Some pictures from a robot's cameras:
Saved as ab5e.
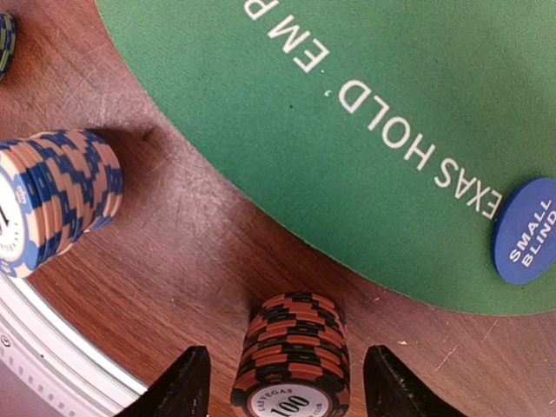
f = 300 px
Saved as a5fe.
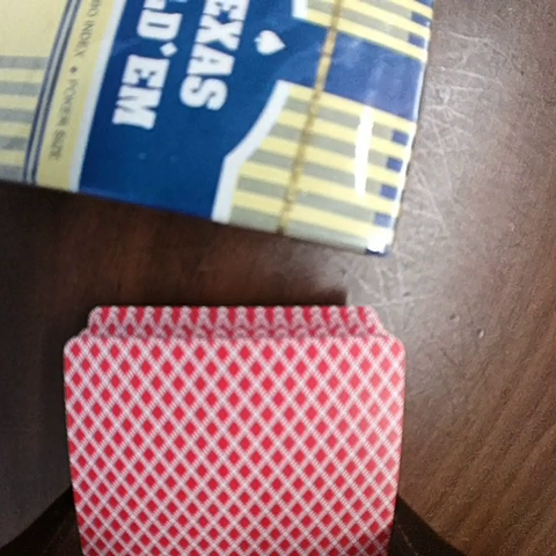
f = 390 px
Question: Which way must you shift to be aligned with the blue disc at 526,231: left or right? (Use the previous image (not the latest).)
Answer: Right.

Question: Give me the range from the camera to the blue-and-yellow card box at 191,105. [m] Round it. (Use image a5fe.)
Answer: 0.06 meters.

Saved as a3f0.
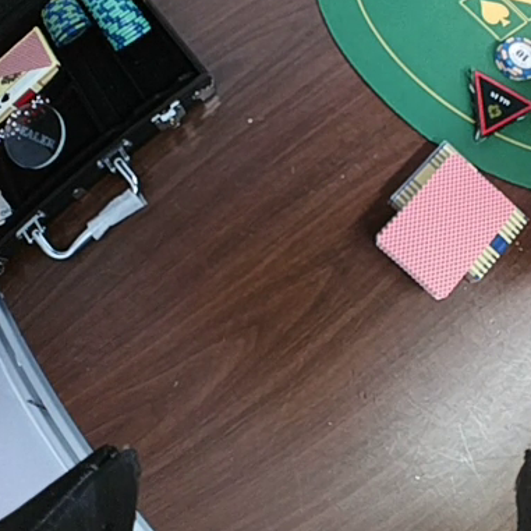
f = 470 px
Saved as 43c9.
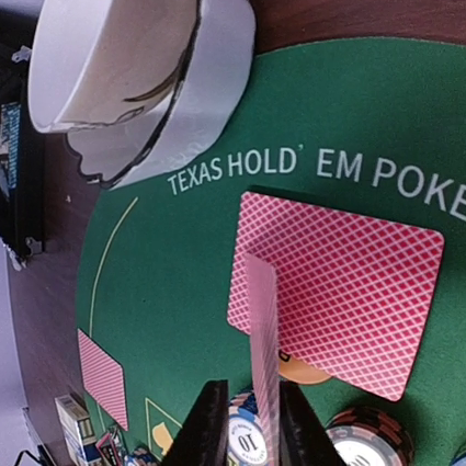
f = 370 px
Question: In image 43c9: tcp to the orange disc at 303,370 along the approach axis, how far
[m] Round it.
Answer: 0.04 meters.

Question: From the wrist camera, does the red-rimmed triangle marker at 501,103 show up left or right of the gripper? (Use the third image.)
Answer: Right.

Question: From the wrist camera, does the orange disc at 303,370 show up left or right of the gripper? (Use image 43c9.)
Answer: Right.

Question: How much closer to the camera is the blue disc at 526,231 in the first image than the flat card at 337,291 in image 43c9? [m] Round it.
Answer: 0.04 meters.

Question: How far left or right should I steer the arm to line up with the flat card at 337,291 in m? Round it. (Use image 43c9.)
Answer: Right by 0.03 meters.

